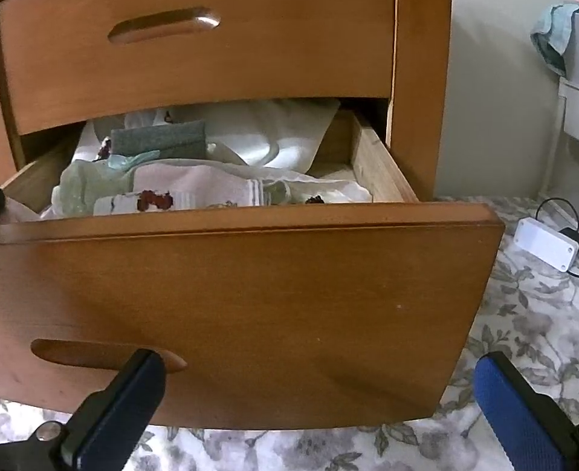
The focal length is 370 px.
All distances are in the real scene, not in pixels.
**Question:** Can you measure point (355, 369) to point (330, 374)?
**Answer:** 1.3cm

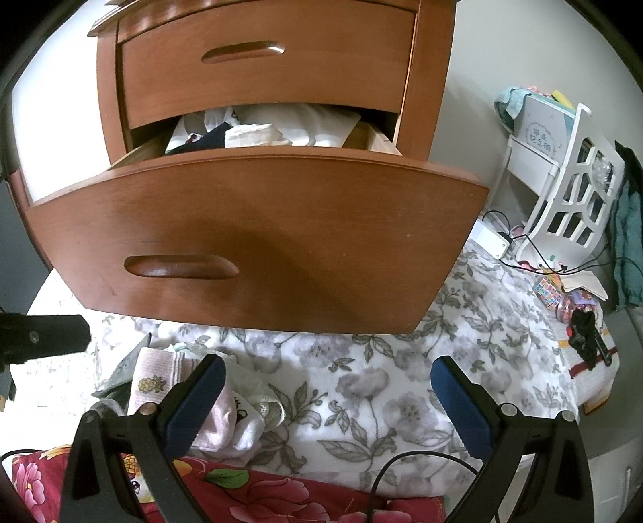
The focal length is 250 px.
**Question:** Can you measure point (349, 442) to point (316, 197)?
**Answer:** 26.1cm

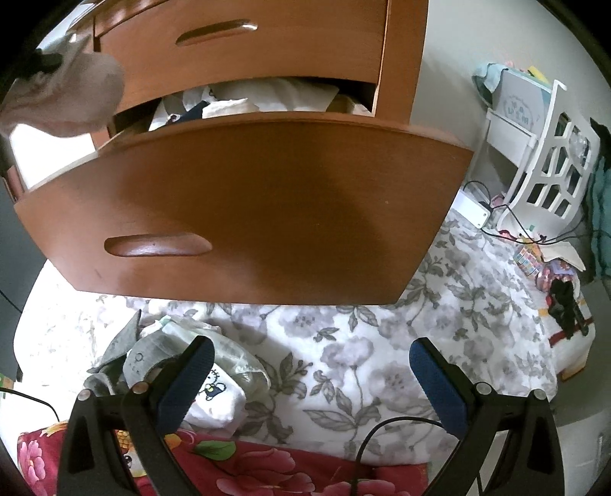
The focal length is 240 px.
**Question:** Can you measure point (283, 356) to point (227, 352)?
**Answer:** 7.9cm

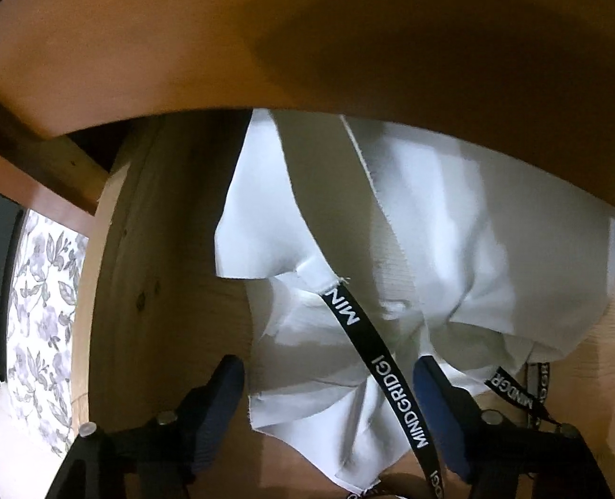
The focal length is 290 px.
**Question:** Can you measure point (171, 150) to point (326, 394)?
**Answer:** 12.4cm

